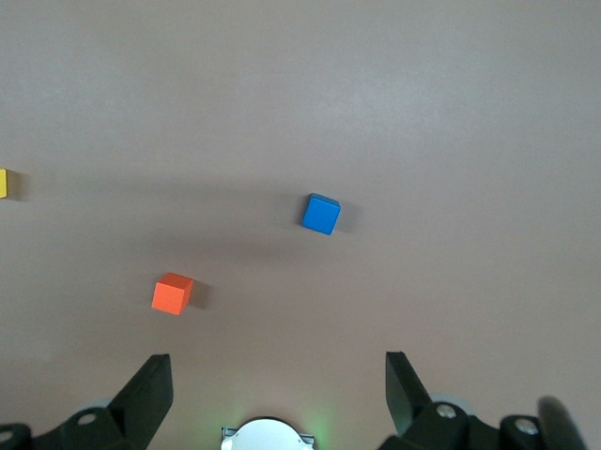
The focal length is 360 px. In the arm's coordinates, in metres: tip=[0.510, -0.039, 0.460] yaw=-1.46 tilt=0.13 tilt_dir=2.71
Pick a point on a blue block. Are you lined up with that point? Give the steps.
Blue block: at (322, 213)
Spot straight below the gripper: (310, 205)
Error right in the picture ≈ 0.019 m
Error up in the picture ≈ -0.012 m
Picture right, in the arm's axes = (cos(yaw), sin(yaw)) = (cos(-1.46), sin(-1.46)) = (0.111, -0.994)
Picture up, in the arm's axes = (-sin(yaw), cos(yaw)) = (0.994, 0.111)
Move = error right · picture right + error up · picture up = 0.019 · (0.111, -0.994) + (-0.012) · (0.994, 0.111) = (-0.010, -0.020) m
New position = tip + move = (0.510, -0.039) + (-0.010, -0.020) = (0.500, -0.059) m
Length of the move = √((-0.010)² + (-0.020)²) = 0.022 m
Lined up (within 0.02 m)? 0.022 ≥ 0.02, so no
